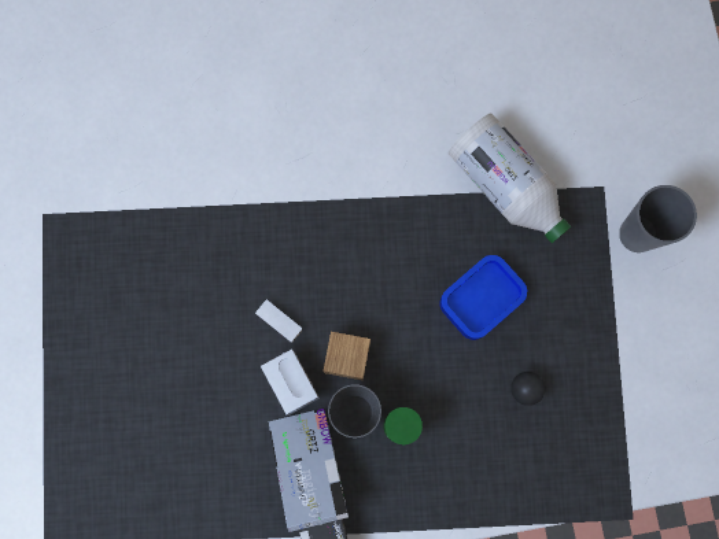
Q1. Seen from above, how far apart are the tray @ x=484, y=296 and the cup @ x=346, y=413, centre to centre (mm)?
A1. 204 mm.

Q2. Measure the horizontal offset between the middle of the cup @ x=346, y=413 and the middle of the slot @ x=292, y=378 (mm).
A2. 82 mm.

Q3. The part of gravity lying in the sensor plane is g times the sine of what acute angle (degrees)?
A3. 10°.

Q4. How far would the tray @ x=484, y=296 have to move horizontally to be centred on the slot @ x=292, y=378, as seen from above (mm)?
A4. 245 mm.

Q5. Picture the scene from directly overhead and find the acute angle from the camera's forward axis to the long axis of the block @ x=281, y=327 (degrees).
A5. 50°.

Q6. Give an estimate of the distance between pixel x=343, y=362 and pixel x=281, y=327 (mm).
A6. 93 mm.

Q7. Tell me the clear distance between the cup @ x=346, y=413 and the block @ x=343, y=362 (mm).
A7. 12 mm.

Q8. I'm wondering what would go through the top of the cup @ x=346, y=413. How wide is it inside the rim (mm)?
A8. 55 mm.

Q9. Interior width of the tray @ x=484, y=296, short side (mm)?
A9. 57 mm.

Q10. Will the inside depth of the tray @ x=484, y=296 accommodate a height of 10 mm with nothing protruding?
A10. Yep.

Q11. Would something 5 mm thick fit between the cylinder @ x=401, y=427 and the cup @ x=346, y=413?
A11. Yep.

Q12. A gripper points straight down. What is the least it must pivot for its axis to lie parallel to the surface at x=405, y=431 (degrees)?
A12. 90°.

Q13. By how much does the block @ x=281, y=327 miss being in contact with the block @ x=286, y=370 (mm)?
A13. 11 mm.

